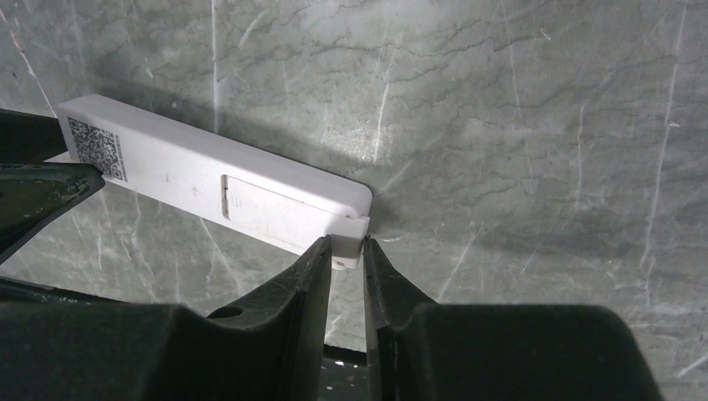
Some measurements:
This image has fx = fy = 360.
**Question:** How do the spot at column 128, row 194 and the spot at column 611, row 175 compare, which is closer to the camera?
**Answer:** The spot at column 611, row 175

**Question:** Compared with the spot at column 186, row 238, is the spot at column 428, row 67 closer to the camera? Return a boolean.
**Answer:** True

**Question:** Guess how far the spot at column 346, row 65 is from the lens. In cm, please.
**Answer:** 13.4 centimeters

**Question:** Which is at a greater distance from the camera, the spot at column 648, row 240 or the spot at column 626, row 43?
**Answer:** The spot at column 648, row 240

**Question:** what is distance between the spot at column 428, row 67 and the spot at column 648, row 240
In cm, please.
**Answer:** 9.9 centimeters

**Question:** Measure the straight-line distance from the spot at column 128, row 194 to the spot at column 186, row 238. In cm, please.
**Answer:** 4.3 centimeters

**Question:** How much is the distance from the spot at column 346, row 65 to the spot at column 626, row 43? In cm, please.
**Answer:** 8.8 centimeters

